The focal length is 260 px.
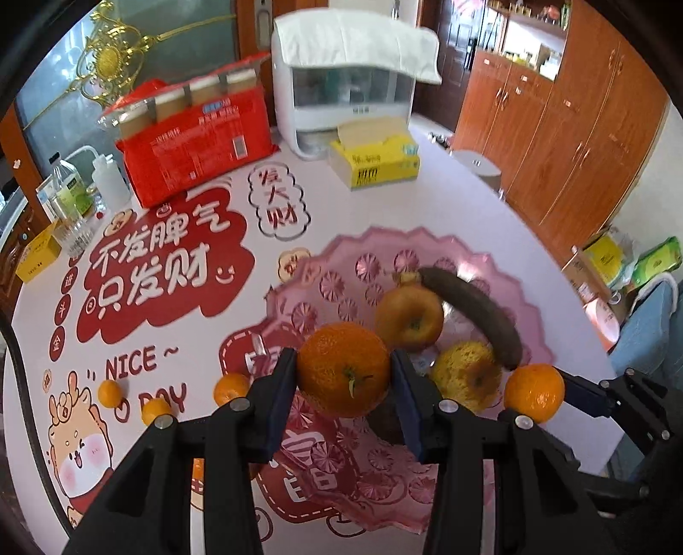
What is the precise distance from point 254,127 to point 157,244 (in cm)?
26.6

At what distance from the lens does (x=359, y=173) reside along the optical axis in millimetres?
374

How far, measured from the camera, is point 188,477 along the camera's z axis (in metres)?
0.055

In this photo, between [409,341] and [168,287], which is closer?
[409,341]

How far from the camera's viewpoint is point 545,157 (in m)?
1.100

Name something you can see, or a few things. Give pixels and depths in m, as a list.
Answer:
- pink fruit plate (376, 261): 0.263 m
- white appliance (346, 94): 0.360 m
- yellow apple (470, 376): 0.183 m
- yellow tissue box (376, 158): 0.375 m

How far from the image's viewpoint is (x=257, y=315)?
27.7 cm

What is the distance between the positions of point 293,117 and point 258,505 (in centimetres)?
52.0

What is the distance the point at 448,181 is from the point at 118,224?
25.30 inches

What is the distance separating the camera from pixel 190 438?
6.2 cm

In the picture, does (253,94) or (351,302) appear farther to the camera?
(253,94)

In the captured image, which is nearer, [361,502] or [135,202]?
[361,502]

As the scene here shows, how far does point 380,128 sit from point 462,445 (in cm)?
44.7

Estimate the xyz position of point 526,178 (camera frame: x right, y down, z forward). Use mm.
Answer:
(1252, -748, 1317)

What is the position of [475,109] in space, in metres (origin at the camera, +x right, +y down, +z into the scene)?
(1.020, -1.357, 1.430)

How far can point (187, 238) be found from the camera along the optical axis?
13.34 inches

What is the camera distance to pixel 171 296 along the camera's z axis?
28.5cm

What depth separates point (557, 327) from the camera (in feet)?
0.897
